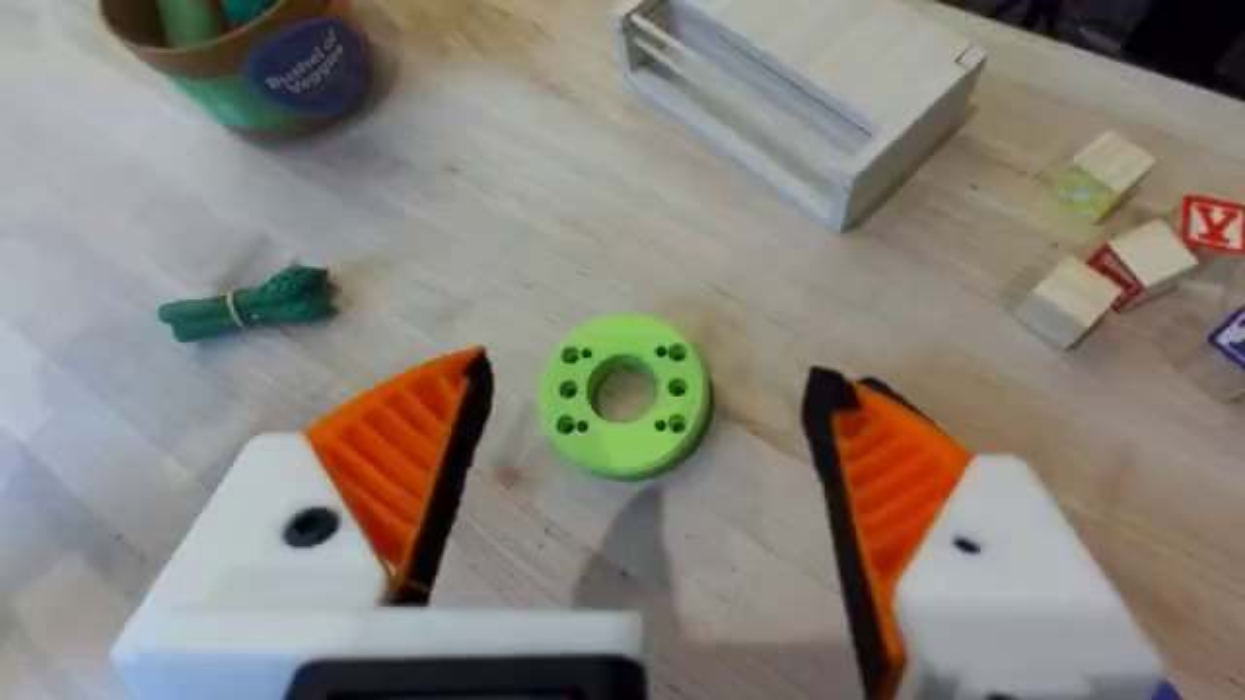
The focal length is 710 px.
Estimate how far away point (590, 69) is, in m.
0.482
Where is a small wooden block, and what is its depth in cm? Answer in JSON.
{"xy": [1065, 304], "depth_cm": 34.2}
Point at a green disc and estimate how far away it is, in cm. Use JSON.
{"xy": [629, 450], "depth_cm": 35.4}
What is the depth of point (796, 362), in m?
0.381
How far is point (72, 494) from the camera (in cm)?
41.0
